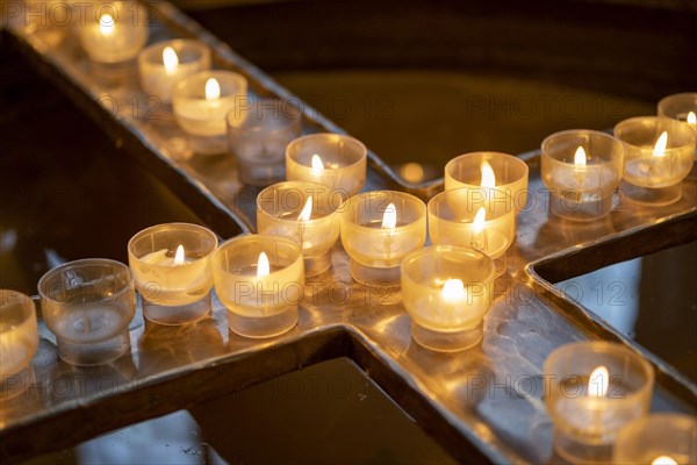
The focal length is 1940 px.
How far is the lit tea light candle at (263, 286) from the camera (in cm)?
115.4
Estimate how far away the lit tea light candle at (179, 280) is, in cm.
116.8
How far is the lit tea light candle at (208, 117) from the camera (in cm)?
137.2
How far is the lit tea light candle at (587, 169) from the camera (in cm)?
126.4
